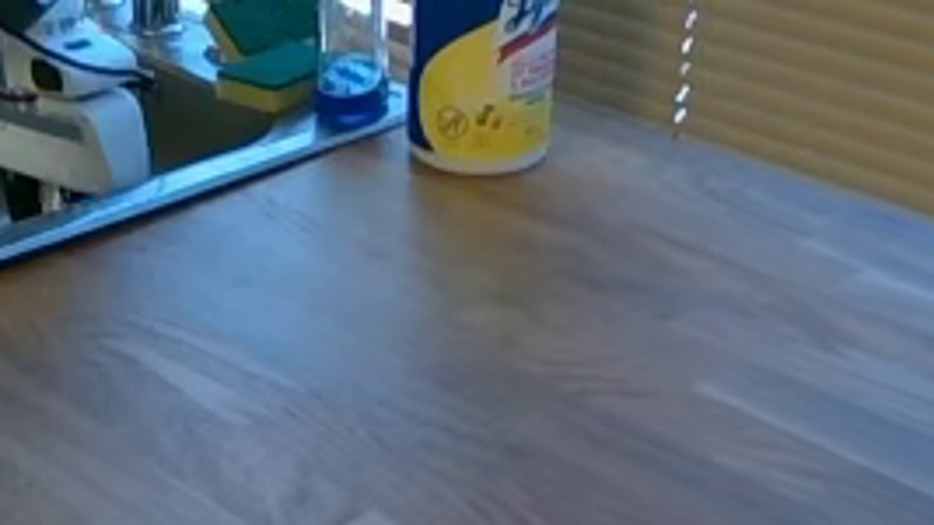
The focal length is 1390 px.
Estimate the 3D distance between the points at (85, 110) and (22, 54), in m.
0.06
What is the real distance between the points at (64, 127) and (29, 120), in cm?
4.2
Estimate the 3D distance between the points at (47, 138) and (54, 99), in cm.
4.6
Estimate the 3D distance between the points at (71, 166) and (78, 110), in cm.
5.7
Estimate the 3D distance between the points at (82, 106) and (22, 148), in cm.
10.1
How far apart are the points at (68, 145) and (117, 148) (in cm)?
4.9
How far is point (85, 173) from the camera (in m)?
1.01
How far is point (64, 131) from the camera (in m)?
1.01
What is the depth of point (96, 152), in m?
0.99
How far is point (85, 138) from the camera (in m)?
1.00
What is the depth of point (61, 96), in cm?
97.3
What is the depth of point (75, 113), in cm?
98.1
